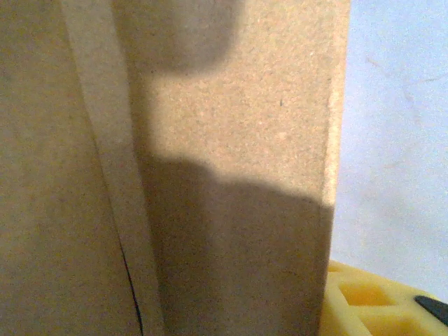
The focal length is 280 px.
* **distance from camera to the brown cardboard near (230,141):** 5.7 cm
